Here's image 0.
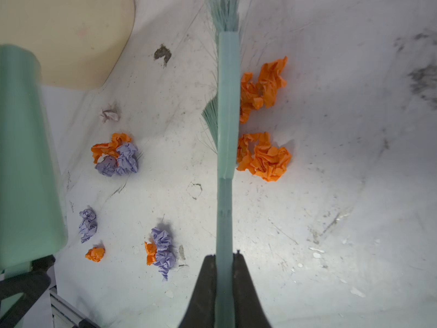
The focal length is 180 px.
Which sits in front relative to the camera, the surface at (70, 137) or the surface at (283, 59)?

The surface at (283, 59).

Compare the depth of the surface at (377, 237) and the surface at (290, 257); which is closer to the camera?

The surface at (377, 237).

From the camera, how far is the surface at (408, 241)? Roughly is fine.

About 0.13 m.

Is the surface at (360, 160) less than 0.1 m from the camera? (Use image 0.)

No.

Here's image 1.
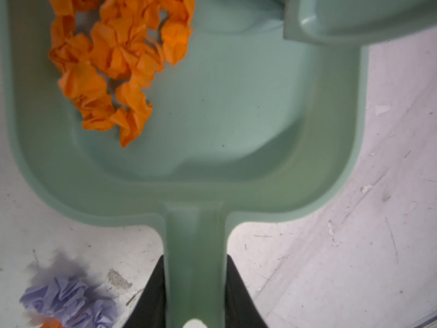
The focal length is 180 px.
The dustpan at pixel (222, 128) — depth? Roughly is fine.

About 0.10 m.

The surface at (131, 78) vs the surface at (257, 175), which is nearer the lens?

The surface at (131, 78).

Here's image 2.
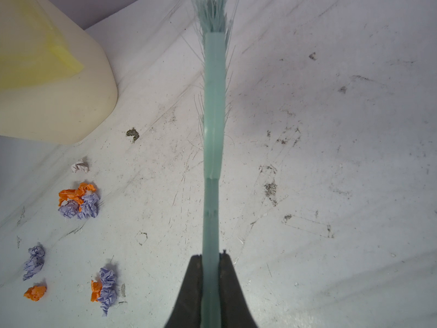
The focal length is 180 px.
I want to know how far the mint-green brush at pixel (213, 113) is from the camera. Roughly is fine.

About 0.09 m.

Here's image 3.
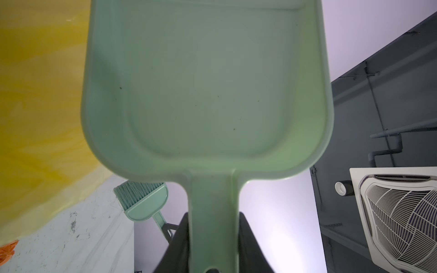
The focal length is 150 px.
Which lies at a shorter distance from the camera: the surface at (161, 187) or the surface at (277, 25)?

The surface at (277, 25).

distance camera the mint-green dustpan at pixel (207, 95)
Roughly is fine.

About 0.11 m.

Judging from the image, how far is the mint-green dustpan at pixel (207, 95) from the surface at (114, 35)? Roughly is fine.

About 0.07 m.

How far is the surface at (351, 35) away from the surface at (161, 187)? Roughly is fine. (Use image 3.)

About 0.76 m.

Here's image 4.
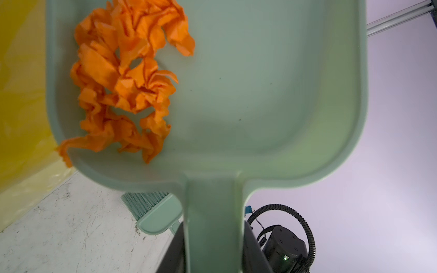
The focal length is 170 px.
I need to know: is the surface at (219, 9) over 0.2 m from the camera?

No.

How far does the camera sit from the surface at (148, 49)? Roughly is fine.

About 0.09 m.

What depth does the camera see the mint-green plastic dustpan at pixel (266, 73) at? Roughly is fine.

About 0.10 m.

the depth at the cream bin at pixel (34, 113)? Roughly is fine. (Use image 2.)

About 0.26 m.

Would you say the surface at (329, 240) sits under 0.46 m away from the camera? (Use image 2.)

Yes.

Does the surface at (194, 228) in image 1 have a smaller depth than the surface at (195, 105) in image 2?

Yes.

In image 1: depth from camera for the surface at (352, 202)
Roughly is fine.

About 0.14 m.

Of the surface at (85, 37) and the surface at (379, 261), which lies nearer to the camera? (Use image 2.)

The surface at (379, 261).

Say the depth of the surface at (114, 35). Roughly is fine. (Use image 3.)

About 0.10 m.

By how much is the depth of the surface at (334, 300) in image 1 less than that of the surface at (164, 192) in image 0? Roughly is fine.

0.10 m.

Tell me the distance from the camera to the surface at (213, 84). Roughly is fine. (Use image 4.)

About 0.10 m.

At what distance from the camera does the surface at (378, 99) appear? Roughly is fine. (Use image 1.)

About 0.12 m.

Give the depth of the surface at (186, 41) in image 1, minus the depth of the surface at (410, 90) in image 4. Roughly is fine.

-0.51 m.

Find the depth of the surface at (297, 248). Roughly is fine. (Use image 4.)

About 0.33 m.

